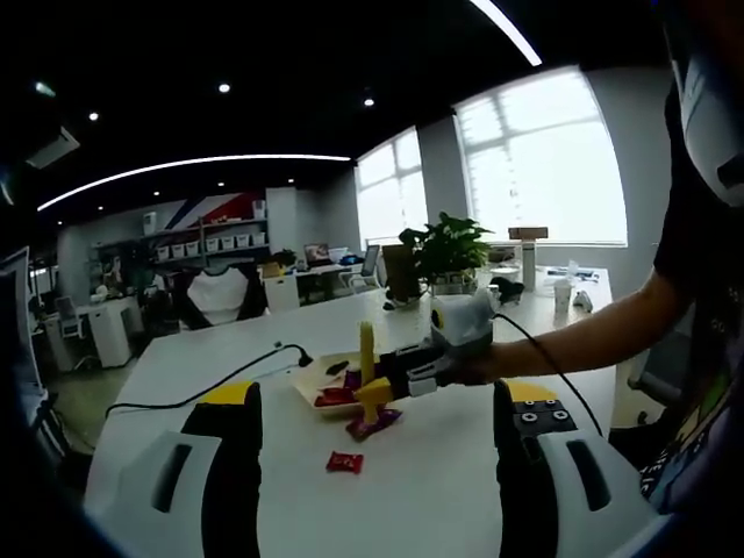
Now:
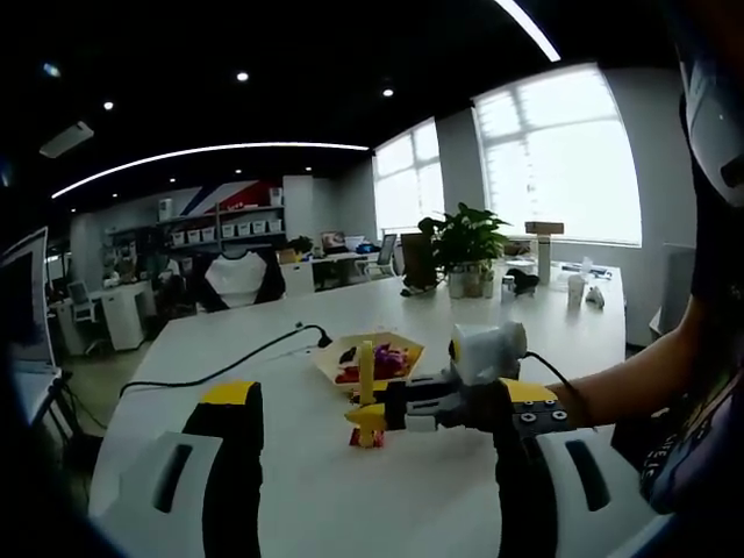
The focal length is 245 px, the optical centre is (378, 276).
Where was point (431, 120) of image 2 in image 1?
[413, 128]
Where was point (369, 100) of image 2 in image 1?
[349, 110]
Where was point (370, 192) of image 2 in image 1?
[352, 203]
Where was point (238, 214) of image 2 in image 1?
[222, 227]
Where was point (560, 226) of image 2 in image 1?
[544, 230]
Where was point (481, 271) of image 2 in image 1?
[465, 281]
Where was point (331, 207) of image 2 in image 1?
[315, 219]
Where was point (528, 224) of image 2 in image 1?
[511, 231]
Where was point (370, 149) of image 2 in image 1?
[352, 159]
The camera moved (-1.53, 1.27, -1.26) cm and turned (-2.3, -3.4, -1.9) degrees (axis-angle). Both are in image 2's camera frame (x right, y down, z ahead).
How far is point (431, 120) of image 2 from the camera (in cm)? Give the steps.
Same point in image 1: (413, 128)
Lens distortion: too large to triangulate
Estimated depth: about 276.7 cm
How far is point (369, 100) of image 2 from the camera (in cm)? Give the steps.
Same point in image 1: (349, 110)
Lens distortion: too large to triangulate
Estimated depth: about 266.7 cm
